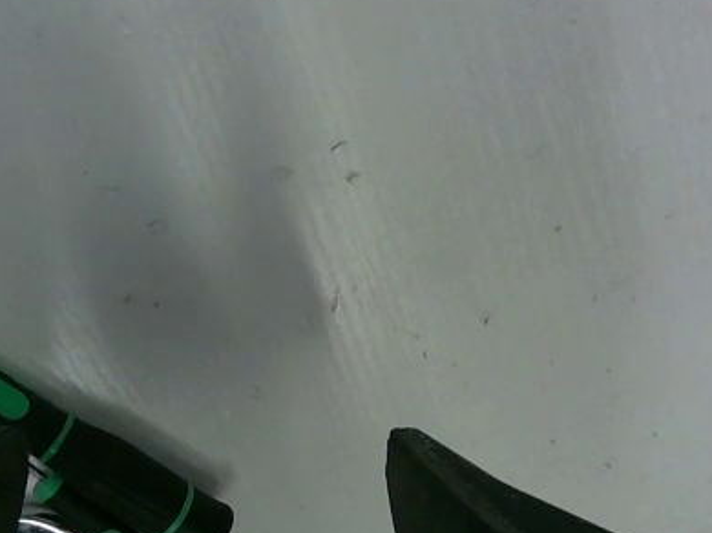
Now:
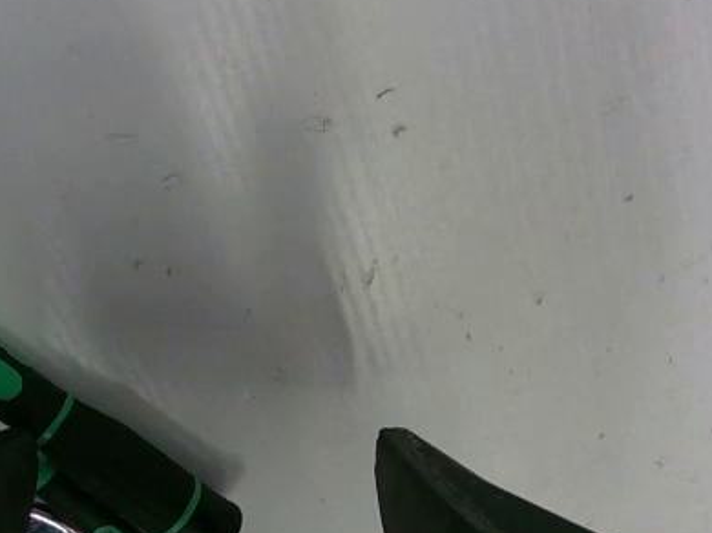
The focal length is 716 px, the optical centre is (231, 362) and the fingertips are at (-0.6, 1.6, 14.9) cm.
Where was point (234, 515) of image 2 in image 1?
[226, 514]
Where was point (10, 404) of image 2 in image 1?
[18, 424]
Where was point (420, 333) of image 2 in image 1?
[382, 352]
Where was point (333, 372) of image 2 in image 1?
[306, 389]
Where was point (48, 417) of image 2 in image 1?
[52, 434]
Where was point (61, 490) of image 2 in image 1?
[66, 499]
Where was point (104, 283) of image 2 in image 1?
[99, 317]
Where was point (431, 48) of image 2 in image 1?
[376, 107]
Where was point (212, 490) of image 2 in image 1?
[204, 493]
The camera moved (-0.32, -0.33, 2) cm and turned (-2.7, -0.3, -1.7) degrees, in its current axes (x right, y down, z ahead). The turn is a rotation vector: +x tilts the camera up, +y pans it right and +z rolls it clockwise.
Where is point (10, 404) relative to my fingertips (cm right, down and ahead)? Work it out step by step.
Same point in image 1: (18, 424)
Lens distortion: small
Corrected for the turn = (18, 424) rotated by (2.7, 0.3, 1.7) degrees = (21, 384)
Parallax in y = 384 - 404 = -20 px
Pixels from centre = 384 - 362 = 22 px
Depth = (focal length · move down - pixels from centre · move ahead) / parallax = (716 · (-0.33) - 22 · 2) / (-20) = (-236.28 - 44) / (-20) = -280.28 / (-20) = 14.0 cm
Right of the camera = (x - centre x) · depth / focal length = (10 - 231) · 14.0 / 716 = -4.3 cm
Down from the camera = (y - centre y) · depth / focal length = (404 - 362) · 14.0 / 716 = 0.8 cm
From the fingertips = (right, down, depth) - fingertips = (-4.3, 0.8, 14.0) - (-0.6, 1.6, 14.9) = (-3.7, -0.8, -0.9) cm
Would the fingertips close on that exact spot? maybe
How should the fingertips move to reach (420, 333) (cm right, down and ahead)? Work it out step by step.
Same point in image 1: (382, 352)
Lens distortion: small
Corrected for the turn = (382, 352) rotated by (2.7, 0.3, 1.7) degrees = (387, 323)
Parallax in x = 387 - 420 = -33 px
Pixels from centre = 387 - 231 = 156 px
Depth = (focal length · move right - pixels from centre · move ahead) / parallax = (716 · (-0.32) - 156 · 2) / (-33) = (-229.12 - 312) / (-33) = -541.12 / (-33) = 16.4 cm
Right of the camera = (x - centre x) · depth / focal length = (420 - 231) · 16.4 / 716 = 4.3 cm
Down from the camera = (y - centre y) · depth / focal length = (333 - 362) · 16.4 / 716 = -0.7 cm
From the fingertips = (right, down, depth) - fingertips = (4.3, -0.7, 16.4) - (-0.6, 1.6, 14.9) = (4.9, -2.3, 1.5) cm
Would the fingertips close on that exact spot? no
